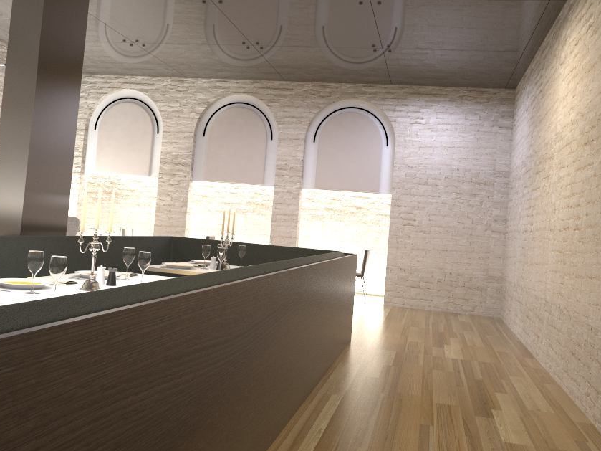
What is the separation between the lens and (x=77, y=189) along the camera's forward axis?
1229cm

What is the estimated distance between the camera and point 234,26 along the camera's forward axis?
8452 mm

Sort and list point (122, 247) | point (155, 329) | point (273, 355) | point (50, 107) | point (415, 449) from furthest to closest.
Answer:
point (122, 247), point (50, 107), point (415, 449), point (273, 355), point (155, 329)

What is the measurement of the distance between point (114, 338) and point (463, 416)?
11.3ft

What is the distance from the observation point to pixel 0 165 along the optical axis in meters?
5.50

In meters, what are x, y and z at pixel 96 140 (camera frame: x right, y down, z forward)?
(-4.00, -1.67, 12.37)

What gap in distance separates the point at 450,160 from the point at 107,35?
5.94 metres

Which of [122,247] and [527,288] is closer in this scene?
[122,247]

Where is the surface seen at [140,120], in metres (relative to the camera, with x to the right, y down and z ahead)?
(-3.09, -2.02, 12.15)

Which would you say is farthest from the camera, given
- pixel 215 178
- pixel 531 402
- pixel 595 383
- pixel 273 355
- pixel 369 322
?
pixel 215 178

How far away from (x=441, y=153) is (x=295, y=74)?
2.87 metres

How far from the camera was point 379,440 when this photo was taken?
3.88m

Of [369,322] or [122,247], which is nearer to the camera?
[122,247]

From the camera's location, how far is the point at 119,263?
6.27m

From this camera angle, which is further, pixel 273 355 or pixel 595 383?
pixel 595 383

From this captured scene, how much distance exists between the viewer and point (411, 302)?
11.0 metres

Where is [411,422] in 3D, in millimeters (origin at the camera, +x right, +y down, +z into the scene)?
(741, 1312, 4303)

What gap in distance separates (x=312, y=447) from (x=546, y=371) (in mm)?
3690

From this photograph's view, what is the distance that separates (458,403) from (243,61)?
23.2 ft

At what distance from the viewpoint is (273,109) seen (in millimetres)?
11537

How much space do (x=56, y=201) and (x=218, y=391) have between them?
3961mm

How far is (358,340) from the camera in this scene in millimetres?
7284

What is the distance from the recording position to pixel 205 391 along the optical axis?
2446mm
